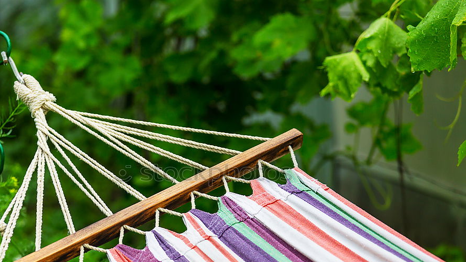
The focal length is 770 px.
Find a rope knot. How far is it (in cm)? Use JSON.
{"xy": [32, 94], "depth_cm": 152.0}
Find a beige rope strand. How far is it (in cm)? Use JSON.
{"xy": [172, 127], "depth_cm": 152.9}
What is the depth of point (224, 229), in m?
1.431
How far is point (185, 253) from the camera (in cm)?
140.4
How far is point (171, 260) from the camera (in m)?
1.393
